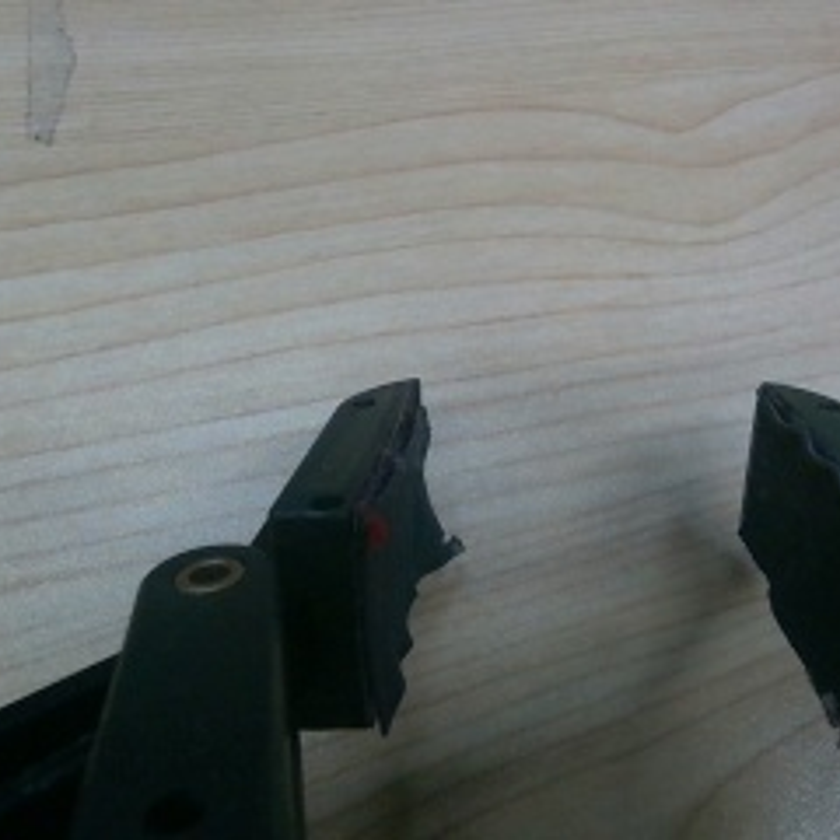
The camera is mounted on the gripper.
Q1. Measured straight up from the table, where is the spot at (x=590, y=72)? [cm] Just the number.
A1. 0.0

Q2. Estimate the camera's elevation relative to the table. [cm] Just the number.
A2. 10.8

